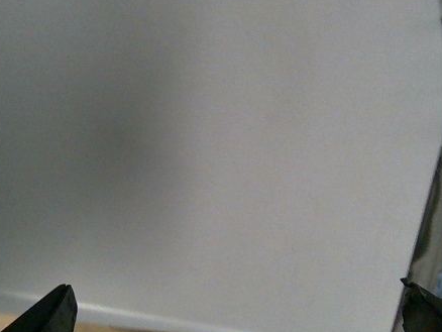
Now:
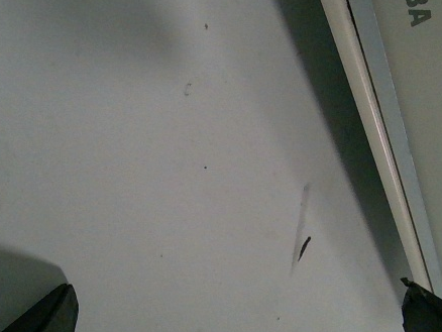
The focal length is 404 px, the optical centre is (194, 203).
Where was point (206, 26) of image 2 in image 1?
out of view
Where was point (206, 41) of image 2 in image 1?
out of view
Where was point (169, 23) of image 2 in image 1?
out of view
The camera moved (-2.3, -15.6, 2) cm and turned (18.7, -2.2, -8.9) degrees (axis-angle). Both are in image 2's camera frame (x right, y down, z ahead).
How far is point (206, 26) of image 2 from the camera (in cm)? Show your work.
Same point in image 1: out of view, so can't triangulate
Depth ≈ 12.7 cm
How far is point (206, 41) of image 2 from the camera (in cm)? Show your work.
Same point in image 1: out of view, so can't triangulate
Depth ≈ 12.7 cm
